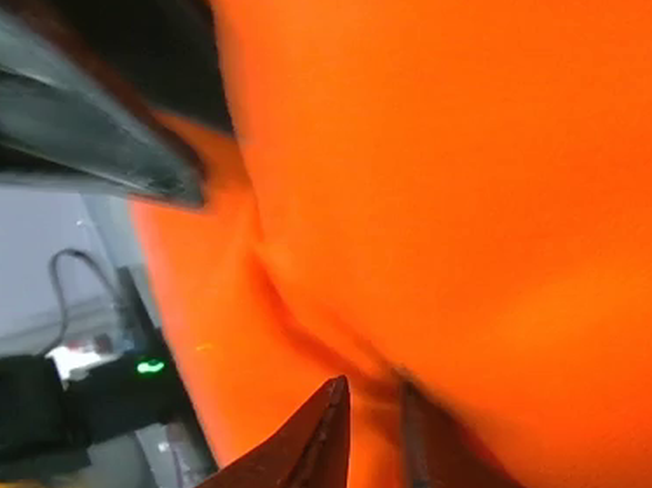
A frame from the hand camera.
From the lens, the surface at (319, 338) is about fifteen centimetres away.
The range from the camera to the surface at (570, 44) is eight centimetres.
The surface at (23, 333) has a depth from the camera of eighty-one centimetres.
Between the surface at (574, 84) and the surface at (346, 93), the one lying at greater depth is the surface at (346, 93).
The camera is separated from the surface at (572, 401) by ten centimetres.
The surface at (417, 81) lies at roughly ten centimetres from the camera.
